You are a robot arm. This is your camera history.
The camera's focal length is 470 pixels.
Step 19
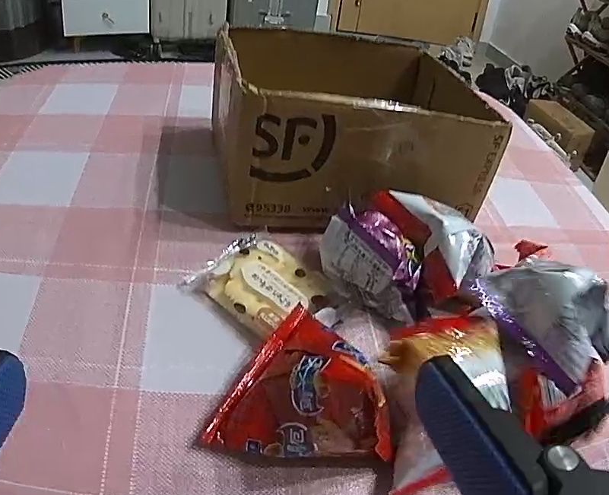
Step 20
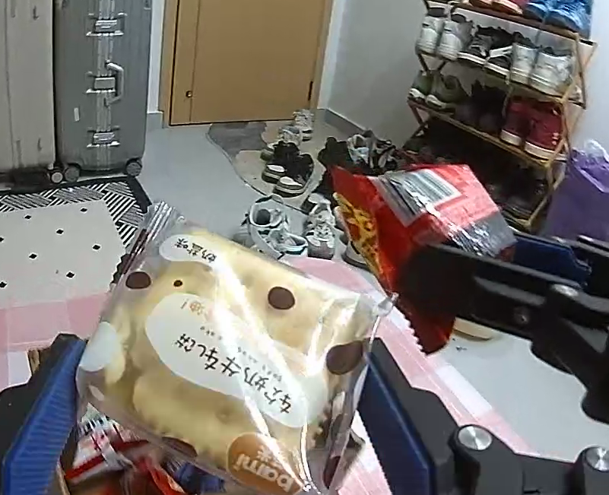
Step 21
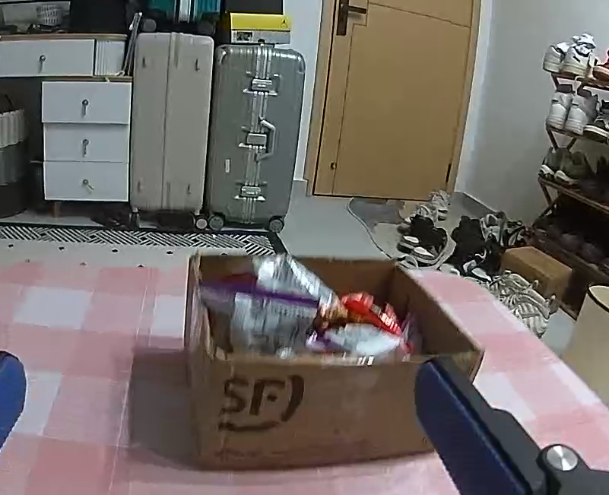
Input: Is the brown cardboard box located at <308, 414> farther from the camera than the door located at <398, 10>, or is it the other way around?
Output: door
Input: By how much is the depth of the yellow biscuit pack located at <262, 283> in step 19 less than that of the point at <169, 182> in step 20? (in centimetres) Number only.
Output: 200.6
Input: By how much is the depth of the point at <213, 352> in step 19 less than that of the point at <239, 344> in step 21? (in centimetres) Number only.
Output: 12.8
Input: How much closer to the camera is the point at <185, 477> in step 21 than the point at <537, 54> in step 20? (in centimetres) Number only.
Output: 162.6
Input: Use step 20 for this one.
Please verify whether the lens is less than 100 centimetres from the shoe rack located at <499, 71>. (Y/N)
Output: N
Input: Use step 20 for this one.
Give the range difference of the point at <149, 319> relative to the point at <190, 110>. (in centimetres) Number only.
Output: -297.3
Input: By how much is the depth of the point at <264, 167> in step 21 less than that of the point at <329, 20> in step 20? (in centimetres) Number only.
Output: 101.9
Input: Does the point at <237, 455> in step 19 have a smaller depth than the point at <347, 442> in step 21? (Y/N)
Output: Y
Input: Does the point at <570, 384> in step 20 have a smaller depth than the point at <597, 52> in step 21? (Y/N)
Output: Y
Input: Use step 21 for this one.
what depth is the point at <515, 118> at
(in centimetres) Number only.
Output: 318.7
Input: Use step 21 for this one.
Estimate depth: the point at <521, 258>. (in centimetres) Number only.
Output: 237.4
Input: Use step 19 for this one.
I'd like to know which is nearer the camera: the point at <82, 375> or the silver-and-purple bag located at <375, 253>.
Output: point at <82, 375>
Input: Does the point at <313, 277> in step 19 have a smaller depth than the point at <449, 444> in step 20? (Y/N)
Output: N
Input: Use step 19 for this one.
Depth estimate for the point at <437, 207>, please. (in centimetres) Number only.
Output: 33.4
